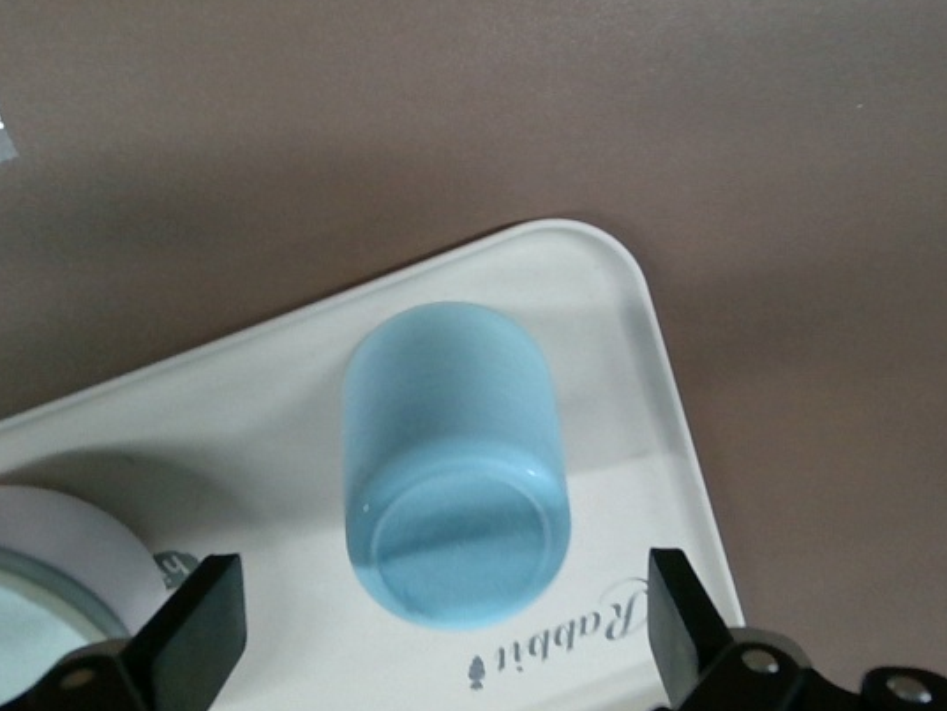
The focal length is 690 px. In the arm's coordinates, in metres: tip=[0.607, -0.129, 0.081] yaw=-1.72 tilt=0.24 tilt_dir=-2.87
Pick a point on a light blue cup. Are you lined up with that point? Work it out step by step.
Light blue cup: pixel (457, 501)
Spot straight below the gripper: (448, 548)
Error right in the picture ≈ 0.003 m
Error up in the picture ≈ 0.014 m
Picture right, in the arm's axes = (cos(yaw), sin(yaw)) = (cos(-1.72), sin(-1.72)) = (-0.149, -0.989)
Picture up, in the arm's axes = (-sin(yaw), cos(yaw)) = (0.989, -0.149)
Move = error right * picture right + error up * picture up = 0.003 * (-0.149, -0.989) + 0.014 * (0.989, -0.149) = (0.013, -0.005) m
New position = tip + move = (0.607, -0.129) + (0.013, -0.005) = (0.620, -0.134) m
Length of the move = sqrt(0.013^2 + (-0.005)^2) = 0.014 m
Lined up (within 0.02 m)? 0.014 < 0.02, so yes
